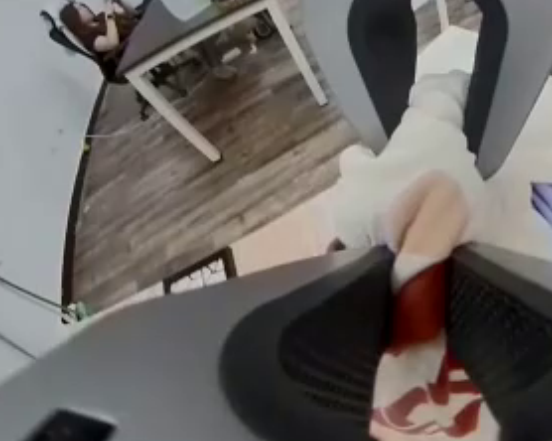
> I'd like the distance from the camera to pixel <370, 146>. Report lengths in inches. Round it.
About 5 in from the camera.
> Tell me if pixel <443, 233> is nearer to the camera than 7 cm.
nope
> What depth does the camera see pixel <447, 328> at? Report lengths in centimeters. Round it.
I'd say 11 cm.
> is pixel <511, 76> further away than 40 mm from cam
yep
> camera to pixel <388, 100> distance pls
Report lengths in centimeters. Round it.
Close to 12 cm.
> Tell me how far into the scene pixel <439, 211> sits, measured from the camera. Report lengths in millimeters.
It's roughly 103 mm from the lens.
